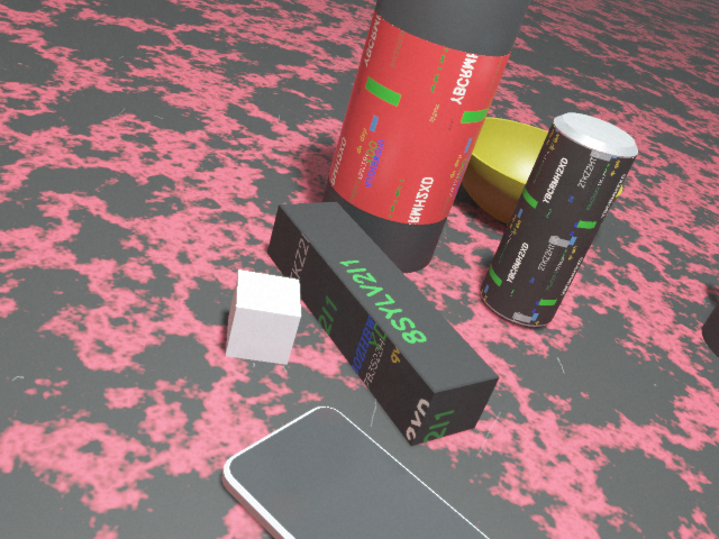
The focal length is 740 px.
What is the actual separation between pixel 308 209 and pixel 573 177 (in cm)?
16.1

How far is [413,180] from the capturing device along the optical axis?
461 mm

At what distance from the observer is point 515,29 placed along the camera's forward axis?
430 mm

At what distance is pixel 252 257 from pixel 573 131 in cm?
21.0

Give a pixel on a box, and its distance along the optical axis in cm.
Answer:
(381, 322), 38.2 cm

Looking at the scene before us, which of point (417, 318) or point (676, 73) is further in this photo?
point (676, 73)

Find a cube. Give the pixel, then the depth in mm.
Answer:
(263, 318), 375 mm

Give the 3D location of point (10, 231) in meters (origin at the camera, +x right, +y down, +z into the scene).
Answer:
(-0.201, -0.022, 0.425)

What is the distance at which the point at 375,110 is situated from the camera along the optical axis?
0.45m

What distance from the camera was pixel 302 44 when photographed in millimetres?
880

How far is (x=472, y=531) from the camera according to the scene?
32.2cm

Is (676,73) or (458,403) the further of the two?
(676,73)

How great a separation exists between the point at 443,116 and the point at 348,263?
0.347ft

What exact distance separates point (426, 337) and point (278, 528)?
0.13 m

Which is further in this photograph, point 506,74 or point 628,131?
point 506,74

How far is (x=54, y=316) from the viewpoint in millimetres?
376

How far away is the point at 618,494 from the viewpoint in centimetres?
37.9

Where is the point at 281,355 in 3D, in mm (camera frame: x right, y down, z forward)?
(-41, 45, 389)

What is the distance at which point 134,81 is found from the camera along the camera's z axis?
65.3cm

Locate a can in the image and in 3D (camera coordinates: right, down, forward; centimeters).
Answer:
(556, 218), at (11.9, -3.1, 44.2)
